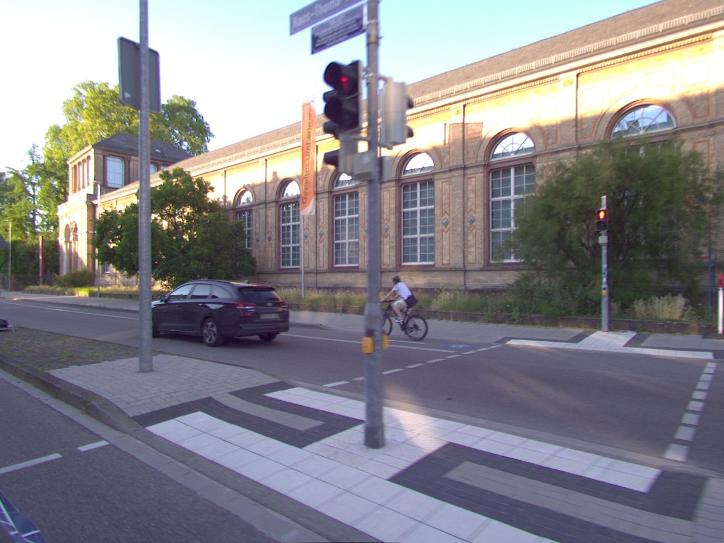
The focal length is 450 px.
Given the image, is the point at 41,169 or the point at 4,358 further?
the point at 41,169

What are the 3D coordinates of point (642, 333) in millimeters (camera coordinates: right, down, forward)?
(7123, 1539, 11634)

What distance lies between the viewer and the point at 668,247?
14.7 m

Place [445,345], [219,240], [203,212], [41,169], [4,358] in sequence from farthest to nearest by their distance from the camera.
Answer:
[41,169]
[203,212]
[219,240]
[445,345]
[4,358]

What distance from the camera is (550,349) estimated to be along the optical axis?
1027cm

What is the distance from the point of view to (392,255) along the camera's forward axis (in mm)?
23931

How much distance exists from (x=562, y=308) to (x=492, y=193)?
885 centimetres

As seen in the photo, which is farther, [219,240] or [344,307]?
[219,240]

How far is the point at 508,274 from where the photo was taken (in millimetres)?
19901

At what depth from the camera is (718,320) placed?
11816 mm

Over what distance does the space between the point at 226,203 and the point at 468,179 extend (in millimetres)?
19753

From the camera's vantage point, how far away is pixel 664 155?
1180cm

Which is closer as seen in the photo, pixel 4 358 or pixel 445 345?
pixel 4 358

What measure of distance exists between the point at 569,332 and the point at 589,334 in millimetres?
490

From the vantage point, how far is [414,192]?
925 inches

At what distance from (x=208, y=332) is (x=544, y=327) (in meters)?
9.22

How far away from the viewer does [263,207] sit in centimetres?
3073

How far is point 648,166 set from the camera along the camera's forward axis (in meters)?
12.1

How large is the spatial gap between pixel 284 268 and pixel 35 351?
71.5 ft

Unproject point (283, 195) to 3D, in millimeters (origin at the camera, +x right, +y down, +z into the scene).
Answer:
(-5362, -4987, 30366)

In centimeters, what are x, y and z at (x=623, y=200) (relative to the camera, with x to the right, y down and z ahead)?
(773, -206, 1354)

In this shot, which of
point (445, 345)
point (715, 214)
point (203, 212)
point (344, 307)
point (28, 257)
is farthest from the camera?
point (28, 257)

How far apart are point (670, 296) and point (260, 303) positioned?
41.2ft
